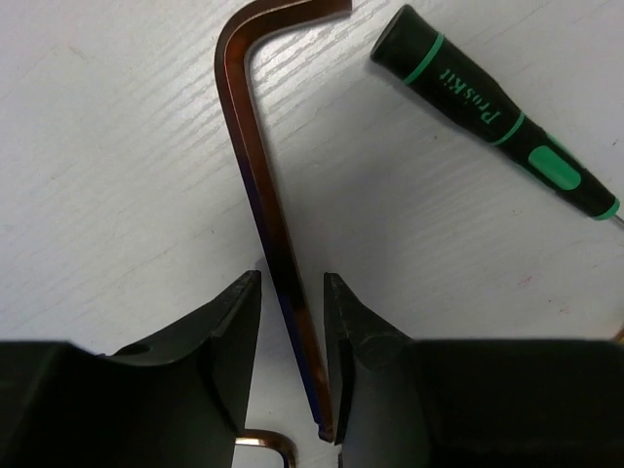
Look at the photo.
Horizontally in the photo, is the path from the long hex key seen at (260,19) to the thin screwdriver seen at (416,54) to the right or to the left?
Answer:
right
i'm wondering: would 1 inch forward take the fingertips past the long hex key seen at (260,19)?
Answer:
no
